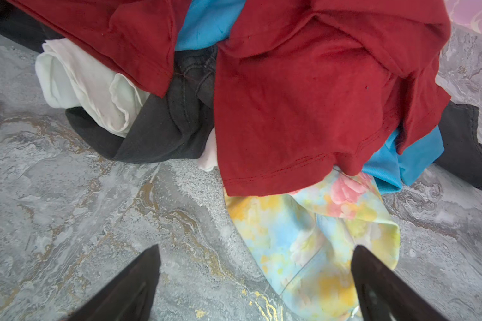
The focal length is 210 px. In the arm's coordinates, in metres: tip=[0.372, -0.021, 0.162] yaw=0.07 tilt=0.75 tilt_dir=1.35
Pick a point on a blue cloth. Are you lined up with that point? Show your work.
Blue cloth: pixel (391, 168)
Spot straight below the gripper: (218, 219)
Error right in the picture ≈ 0.189 m
Error up in the picture ≈ 0.051 m
Picture right, in the arm's axes = (cos(yaw), sin(yaw)) = (cos(0.07), sin(0.07)) = (0.998, 0.070)
Picture up, in the arm's axes = (-sin(yaw), cos(yaw)) = (-0.070, 0.998)
Move = error right × picture right + error up × picture up = 0.189 × (0.998, 0.070) + 0.051 × (-0.070, 0.998) = (0.185, 0.064) m
New position = tip + move = (0.372, -0.021) + (0.185, 0.064) = (0.557, 0.043) m
Distance to move = √(0.185² + 0.064²) = 0.196 m
Lined up (within 0.02 m)? 0.196 ≥ 0.02, so no
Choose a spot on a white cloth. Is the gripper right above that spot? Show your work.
White cloth: pixel (78, 82)
Spot straight below the gripper: (218, 219)
Error right in the picture ≈ -0.119 m
Error up in the picture ≈ 0.105 m
Picture right, in the arm's axes = (cos(yaw), sin(yaw)) = (cos(0.07), sin(0.07)) = (0.998, 0.070)
Picture up, in the arm's axes = (-sin(yaw), cos(yaw)) = (-0.070, 0.998)
Move = error right × picture right + error up × picture up = -0.119 × (0.998, 0.070) + 0.105 × (-0.070, 0.998) = (-0.126, 0.096) m
New position = tip + move = (0.372, -0.021) + (-0.126, 0.096) = (0.246, 0.075) m
Distance to move = √((-0.126)² + 0.096²) = 0.158 m
Lined up (within 0.02 m)? 0.158 ≥ 0.02, so no
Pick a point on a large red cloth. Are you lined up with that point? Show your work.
Large red cloth: pixel (328, 62)
Spot straight below the gripper: (218, 219)
Error right in the picture ≈ 0.071 m
Error up in the picture ≈ 0.120 m
Picture right, in the arm's axes = (cos(yaw), sin(yaw)) = (cos(0.07), sin(0.07)) = (0.998, 0.070)
Picture up, in the arm's axes = (-sin(yaw), cos(yaw)) = (-0.070, 0.998)
Move = error right × picture right + error up × picture up = 0.071 × (0.998, 0.070) + 0.120 × (-0.070, 0.998) = (0.062, 0.125) m
New position = tip + move = (0.372, -0.021) + (0.062, 0.125) = (0.434, 0.104) m
Distance to move = √(0.062² + 0.125²) = 0.140 m
Lined up (within 0.02 m)? 0.140 ≥ 0.02, so no
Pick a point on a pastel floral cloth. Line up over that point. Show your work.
Pastel floral cloth: pixel (303, 229)
Spot straight below the gripper: (218, 219)
Error right in the picture ≈ 0.087 m
Error up in the picture ≈ -0.009 m
Picture right, in the arm's axes = (cos(yaw), sin(yaw)) = (cos(0.07), sin(0.07)) = (0.998, 0.070)
Picture up, in the arm's axes = (-sin(yaw), cos(yaw)) = (-0.070, 0.998)
Move = error right × picture right + error up × picture up = 0.087 × (0.998, 0.070) + (-0.009) × (-0.070, 0.998) = (0.087, -0.003) m
New position = tip + move = (0.372, -0.021) + (0.087, -0.003) = (0.459, -0.024) m
Distance to move = √(0.087² + (-0.003)²) = 0.087 m
Lined up to begin with (within 0.02 m)? 0.087 ≥ 0.02, so no
